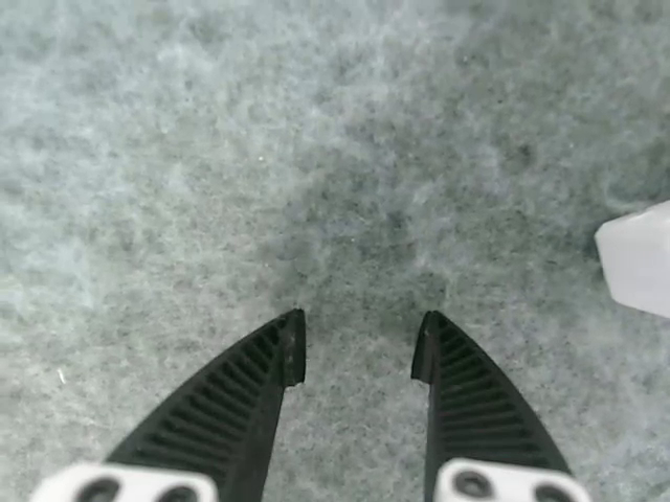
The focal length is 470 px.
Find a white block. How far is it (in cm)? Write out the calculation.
Location: (633, 243)
Edge pixels: (632, 214), (632, 306)
Size in the image = 306 - 214 = 92 px
Real size ≈ 2.2 cm
Distance from the camera = focal length * real size / size in the image = 470 * 2.2 / 92 = 11.2 cm
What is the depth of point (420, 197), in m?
0.119
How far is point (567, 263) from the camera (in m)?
0.124
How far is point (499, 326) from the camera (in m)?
0.129
